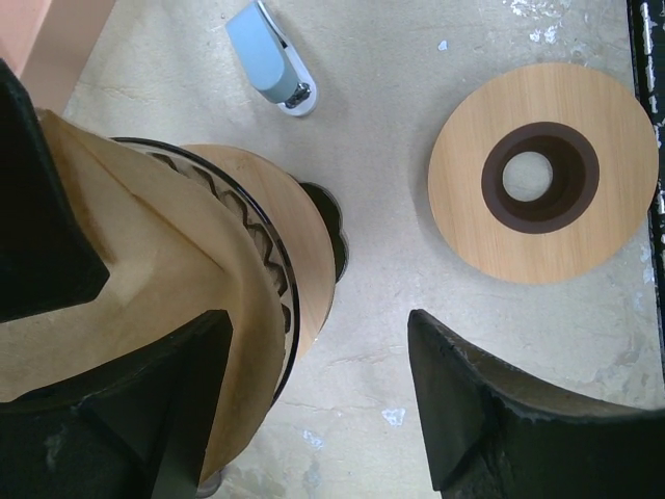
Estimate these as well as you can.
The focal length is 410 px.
1. width check, the dark bore seen at (572, 156) vs 10 cm: is it wider
no
2. The brown paper coffee filter seen at (183, 272) — depth (centimetres)? Number only.
14
3. What is the distance between the camera and the dark bore seen at (572, 156) (centimetres)? Number only.
22
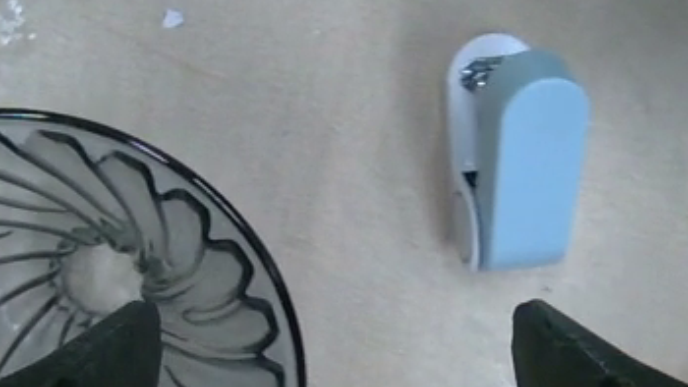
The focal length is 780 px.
4. The blue clip seen at (517, 114) — depth (centimetres)? Number only.
18
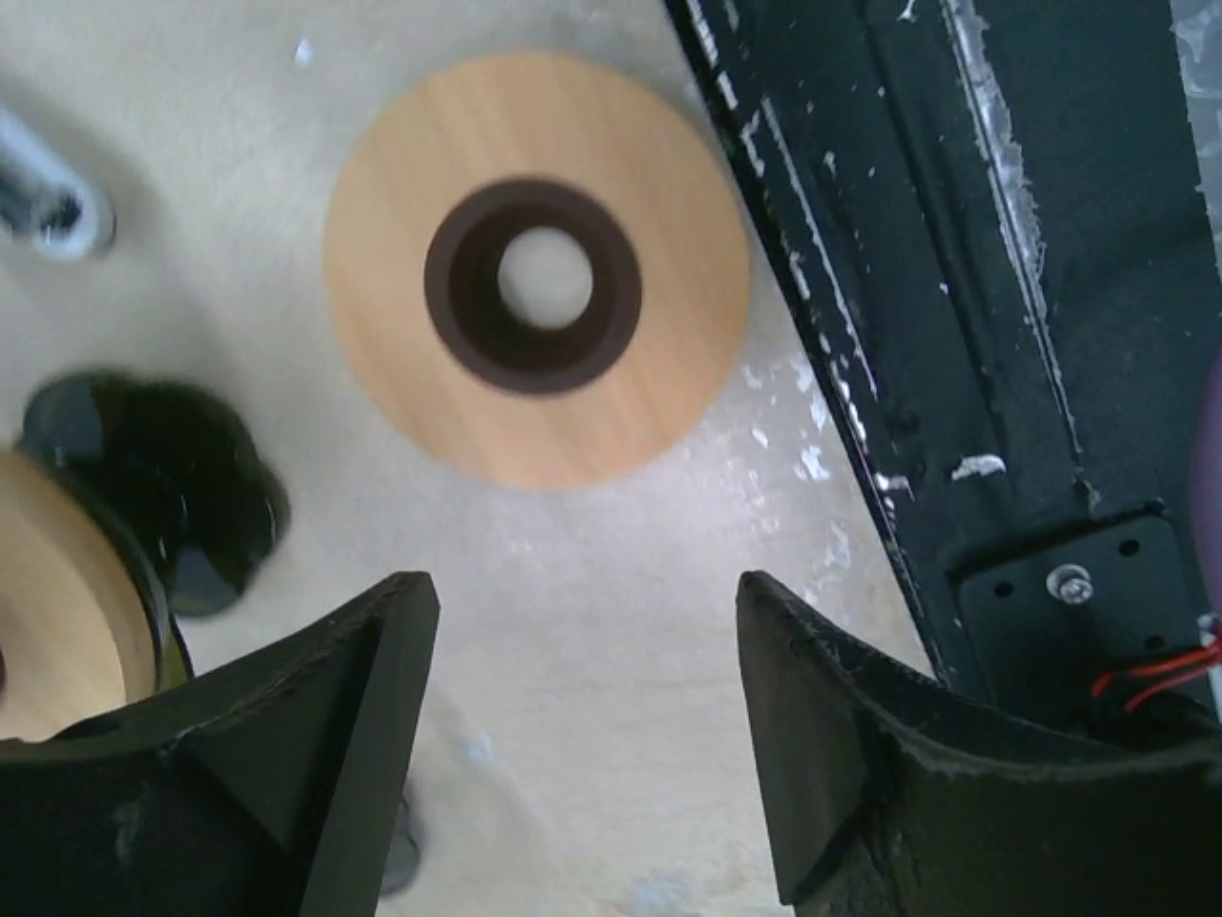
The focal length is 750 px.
5. The dark bore seen at (524, 358) — depth (centimetres)? Number only.
22
